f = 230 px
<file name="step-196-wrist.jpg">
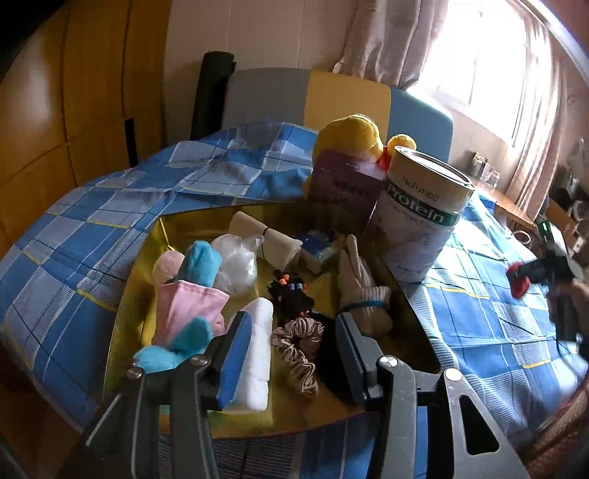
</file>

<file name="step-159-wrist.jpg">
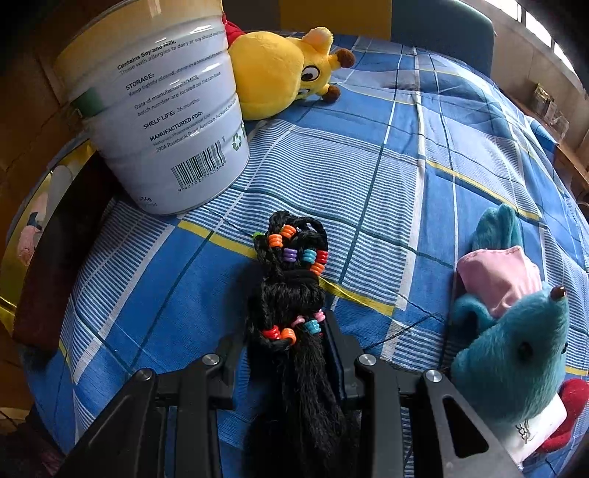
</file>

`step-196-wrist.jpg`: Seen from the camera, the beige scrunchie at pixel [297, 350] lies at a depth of 17.5 cm.
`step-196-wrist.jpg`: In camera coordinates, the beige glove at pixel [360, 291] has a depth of 21.6 cm.
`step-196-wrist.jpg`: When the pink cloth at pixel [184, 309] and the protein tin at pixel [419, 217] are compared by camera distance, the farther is the protein tin.
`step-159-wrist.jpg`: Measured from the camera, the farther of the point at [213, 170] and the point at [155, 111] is the point at [213, 170].
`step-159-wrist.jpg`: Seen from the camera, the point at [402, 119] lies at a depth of 21.8 cm.
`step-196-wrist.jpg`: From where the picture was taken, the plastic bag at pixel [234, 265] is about 23.6 cm away.
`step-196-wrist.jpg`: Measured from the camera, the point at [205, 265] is 18.4 cm away.
